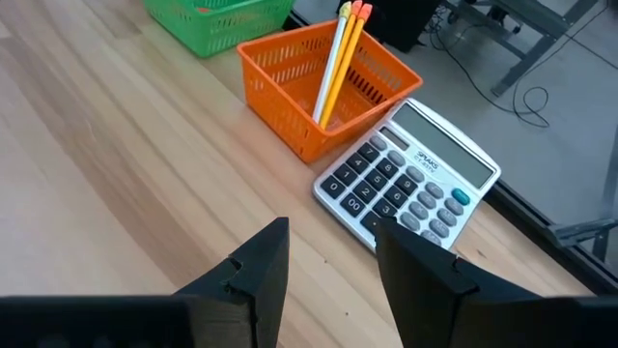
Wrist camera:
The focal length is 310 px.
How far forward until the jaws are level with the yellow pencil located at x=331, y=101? It's 0.205 m.
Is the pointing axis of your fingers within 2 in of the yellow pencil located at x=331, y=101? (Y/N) Y.
